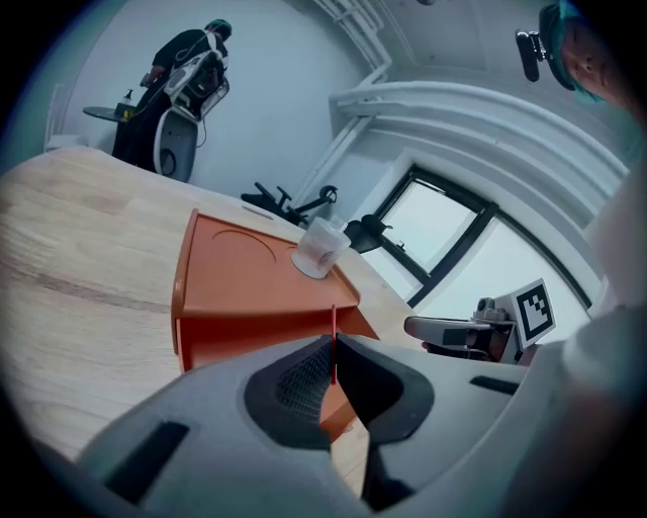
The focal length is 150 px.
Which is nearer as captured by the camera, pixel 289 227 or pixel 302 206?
pixel 289 227

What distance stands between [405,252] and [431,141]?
3.649ft

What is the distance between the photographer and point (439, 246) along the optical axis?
1.195 metres

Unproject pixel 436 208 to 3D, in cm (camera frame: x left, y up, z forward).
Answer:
(-104.6, 48.0, 125.4)

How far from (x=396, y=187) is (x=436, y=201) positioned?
43.7 cm

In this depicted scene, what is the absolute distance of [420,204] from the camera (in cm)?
136.5

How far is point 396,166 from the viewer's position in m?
1.313

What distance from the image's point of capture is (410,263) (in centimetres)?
130.6

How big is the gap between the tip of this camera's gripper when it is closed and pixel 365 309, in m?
0.330

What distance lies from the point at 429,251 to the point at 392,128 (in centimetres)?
140.8

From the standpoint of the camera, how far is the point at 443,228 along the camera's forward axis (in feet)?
3.910

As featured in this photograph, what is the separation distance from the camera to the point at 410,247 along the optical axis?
137.1 cm

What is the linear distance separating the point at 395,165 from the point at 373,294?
139.3cm

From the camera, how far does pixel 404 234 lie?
1.433 m

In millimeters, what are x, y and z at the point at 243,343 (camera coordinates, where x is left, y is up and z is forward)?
(90, -91, 140)

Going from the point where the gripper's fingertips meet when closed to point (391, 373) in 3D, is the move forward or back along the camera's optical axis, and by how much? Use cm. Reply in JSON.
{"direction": "back", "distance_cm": 4.7}

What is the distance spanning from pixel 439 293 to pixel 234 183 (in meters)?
2.407

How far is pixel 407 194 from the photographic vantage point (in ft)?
4.813

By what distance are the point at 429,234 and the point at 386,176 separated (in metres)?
0.690

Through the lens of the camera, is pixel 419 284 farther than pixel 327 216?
No

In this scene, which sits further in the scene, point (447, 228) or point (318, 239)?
point (447, 228)

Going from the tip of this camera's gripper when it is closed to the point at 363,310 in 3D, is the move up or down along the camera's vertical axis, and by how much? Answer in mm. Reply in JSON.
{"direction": "down", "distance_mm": 85}

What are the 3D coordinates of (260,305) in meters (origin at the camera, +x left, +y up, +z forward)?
(0.059, -0.041, 0.126)

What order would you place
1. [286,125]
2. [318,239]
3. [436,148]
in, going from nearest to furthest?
[318,239] < [436,148] < [286,125]

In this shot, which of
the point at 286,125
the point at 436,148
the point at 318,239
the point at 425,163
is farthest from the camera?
the point at 286,125

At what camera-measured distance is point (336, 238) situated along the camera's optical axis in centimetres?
19.6

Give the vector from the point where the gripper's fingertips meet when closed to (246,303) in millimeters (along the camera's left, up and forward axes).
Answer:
(76, 16, 8)
